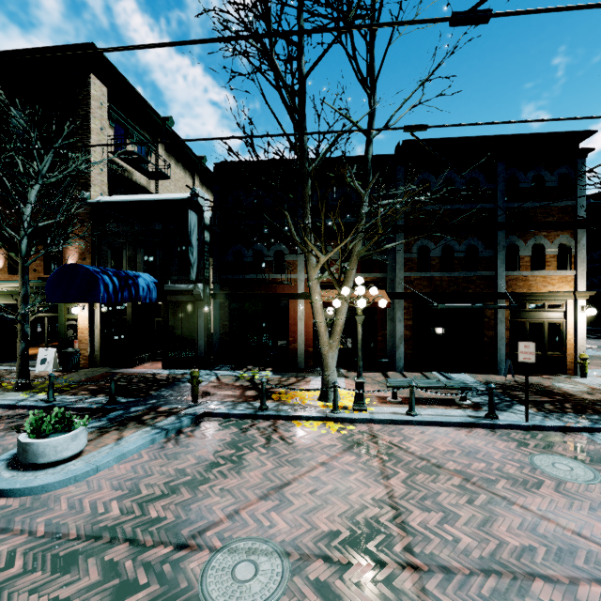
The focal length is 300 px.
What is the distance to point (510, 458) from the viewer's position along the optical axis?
19.8ft

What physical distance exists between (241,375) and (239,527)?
8100mm

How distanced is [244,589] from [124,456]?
3976mm

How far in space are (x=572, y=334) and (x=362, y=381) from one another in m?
10.2

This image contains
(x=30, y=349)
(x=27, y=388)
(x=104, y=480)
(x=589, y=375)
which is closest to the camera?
(x=104, y=480)

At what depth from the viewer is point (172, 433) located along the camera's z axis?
7148 millimetres

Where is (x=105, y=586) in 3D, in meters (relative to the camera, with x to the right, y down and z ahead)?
(-2.17, 3.18, 3.34)

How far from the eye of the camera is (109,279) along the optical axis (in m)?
9.95

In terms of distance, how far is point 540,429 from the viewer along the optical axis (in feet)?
24.1

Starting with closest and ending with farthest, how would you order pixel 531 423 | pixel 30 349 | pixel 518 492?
pixel 518 492 → pixel 531 423 → pixel 30 349

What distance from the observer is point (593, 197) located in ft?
112

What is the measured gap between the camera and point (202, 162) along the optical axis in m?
23.3

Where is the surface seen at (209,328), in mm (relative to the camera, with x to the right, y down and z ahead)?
(-4073, 1245, 13508)

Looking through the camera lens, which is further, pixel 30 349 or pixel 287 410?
pixel 30 349

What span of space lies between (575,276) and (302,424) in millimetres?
12577

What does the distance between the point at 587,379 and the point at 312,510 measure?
12.9 metres

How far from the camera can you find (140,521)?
14.2 feet

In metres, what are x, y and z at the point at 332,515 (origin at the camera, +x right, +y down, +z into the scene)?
(0.48, 3.18, 4.46)

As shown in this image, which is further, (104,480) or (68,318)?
(68,318)

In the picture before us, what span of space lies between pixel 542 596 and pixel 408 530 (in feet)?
4.73

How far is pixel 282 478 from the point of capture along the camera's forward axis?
5375 mm

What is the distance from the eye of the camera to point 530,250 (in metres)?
12.3

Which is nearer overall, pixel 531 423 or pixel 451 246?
pixel 531 423
